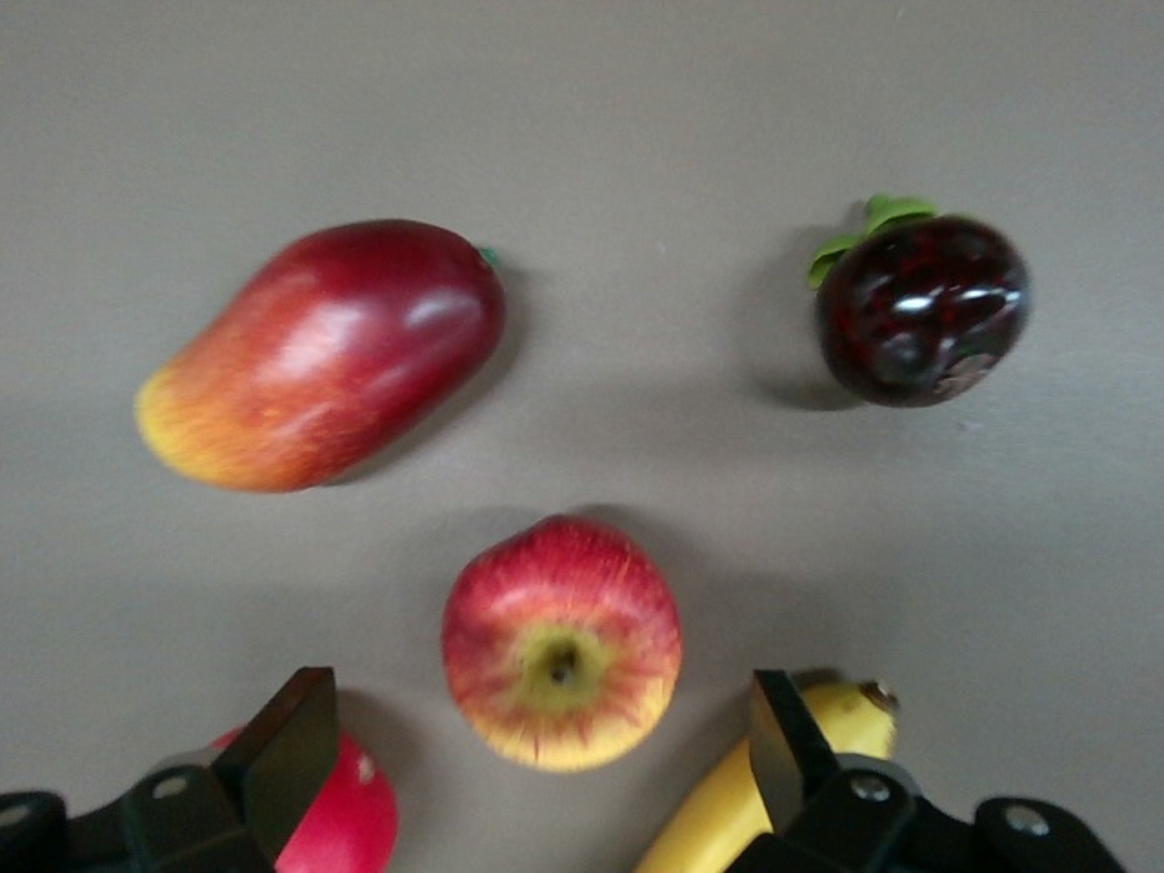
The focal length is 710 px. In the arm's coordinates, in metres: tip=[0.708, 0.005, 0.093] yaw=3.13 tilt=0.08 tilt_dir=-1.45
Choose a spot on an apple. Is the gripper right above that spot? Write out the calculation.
Apple: at (559, 632)
Going straight down, the gripper lands at: (552, 665)
Gap right in the picture ≈ 0.003 m
Gap up in the picture ≈ 0.010 m
Picture right, in the arm's axes = (cos(yaw), sin(yaw)) = (cos(3.13), sin(3.13)) = (-1.000, 0.012)
Picture up, in the arm's axes = (-sin(yaw), cos(yaw)) = (-0.012, -1.000)
Move = gap right × picture right + gap up × picture up = 0.003 × (-1.000, 0.012) + 0.010 × (-0.012, -1.000) = (-0.003, -0.010) m
Goal = tip + move = (0.708, 0.005) + (-0.003, -0.010) = (0.705, -0.005) m
Distance to move = √((-0.003)² + (-0.010)²) = 0.010 m
Lined up (within 0.02 m)? 0.010 < 0.02, so yes
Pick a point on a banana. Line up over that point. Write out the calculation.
Banana: at (721, 817)
Going straight down, the gripper lands at: (552, 665)
Gap right in the picture ≈ 0.052 m
Gap up in the picture ≈ -0.061 m
Picture right, in the arm's axes = (cos(yaw), sin(yaw)) = (cos(3.13), sin(3.13)) = (-1.000, 0.012)
Picture up, in the arm's axes = (-sin(yaw), cos(yaw)) = (-0.012, -1.000)
Move = gap right × picture right + gap up × picture up = 0.052 × (-1.000, 0.012) + (-0.061) × (-0.012, -1.000) = (-0.051, 0.062) m
Goal = tip + move = (0.708, 0.005) + (-0.051, 0.062) = (0.657, 0.067) m
Distance to move = √((-0.051)² + 0.062²) = 0.080 m
Already lined up (within 0.02 m)? 0.080 ≥ 0.02, so no
